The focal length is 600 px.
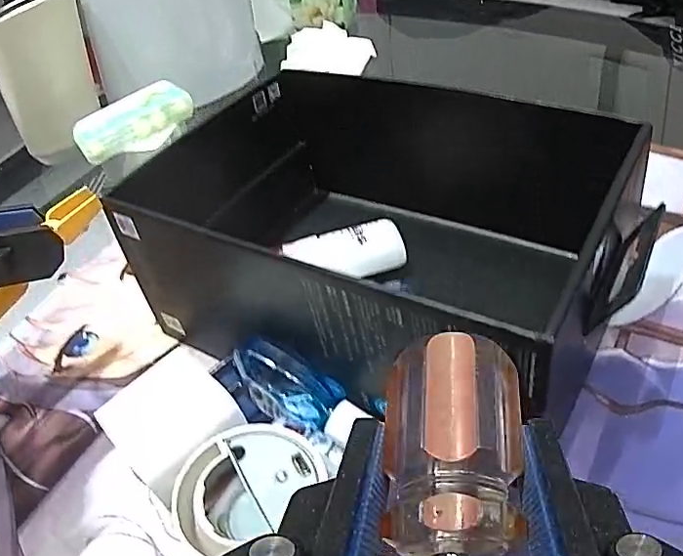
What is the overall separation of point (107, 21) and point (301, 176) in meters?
0.246

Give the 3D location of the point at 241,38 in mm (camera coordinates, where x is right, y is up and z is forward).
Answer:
(-89, 198, 469)

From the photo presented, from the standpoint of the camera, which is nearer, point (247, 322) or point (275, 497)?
point (275, 497)

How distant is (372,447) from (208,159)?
0.600 ft

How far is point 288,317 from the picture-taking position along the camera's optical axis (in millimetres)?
185

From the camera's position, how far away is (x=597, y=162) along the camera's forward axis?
0.214 meters

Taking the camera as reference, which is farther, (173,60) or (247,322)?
(173,60)

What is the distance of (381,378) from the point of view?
17.8cm

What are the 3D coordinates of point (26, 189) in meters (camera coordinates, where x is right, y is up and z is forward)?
(-0.255, 0.070, 0.429)

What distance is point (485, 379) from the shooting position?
0.112 metres

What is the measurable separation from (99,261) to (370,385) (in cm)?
20.5

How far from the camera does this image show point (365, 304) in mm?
157

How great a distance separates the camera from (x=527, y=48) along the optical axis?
45.8cm

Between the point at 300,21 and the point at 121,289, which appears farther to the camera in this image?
the point at 300,21

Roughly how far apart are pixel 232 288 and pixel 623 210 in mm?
129

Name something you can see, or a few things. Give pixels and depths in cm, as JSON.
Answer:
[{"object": "screwdriver", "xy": [449, 446], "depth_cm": 10.3}]

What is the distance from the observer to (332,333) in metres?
0.175

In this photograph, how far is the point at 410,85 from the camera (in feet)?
0.805
